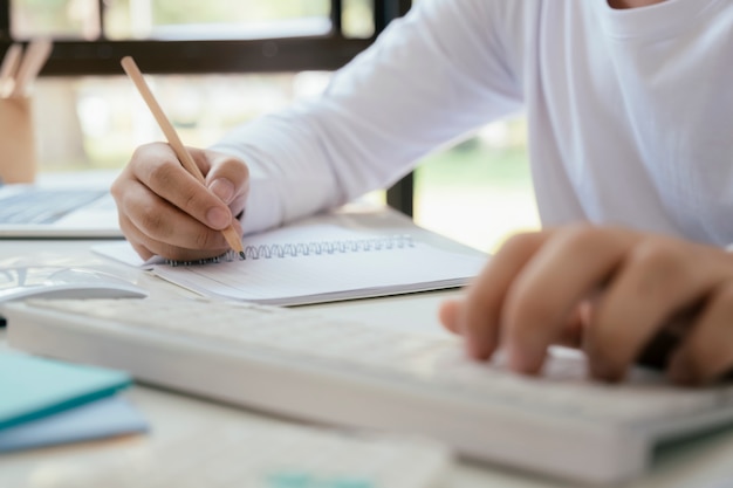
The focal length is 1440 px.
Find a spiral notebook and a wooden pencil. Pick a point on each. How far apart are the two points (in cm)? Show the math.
Spiral notebook: at (320, 265), depth: about 97.6 cm
Wooden pencil: at (173, 141), depth: about 102.9 cm
Gap in the image plane: about 13.8 cm
Depth gap = 102.9 - 97.6 = 5.3 cm
Distance = sqrt(gap in the image plane^2 + depth gap^2) = sqrt(13.8^2 + 5.3^2) = 14.8 cm
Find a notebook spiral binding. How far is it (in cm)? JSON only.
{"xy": [309, 248], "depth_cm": 103.4}
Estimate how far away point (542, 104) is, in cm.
125.1
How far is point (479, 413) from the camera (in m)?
0.627
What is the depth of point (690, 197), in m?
1.070
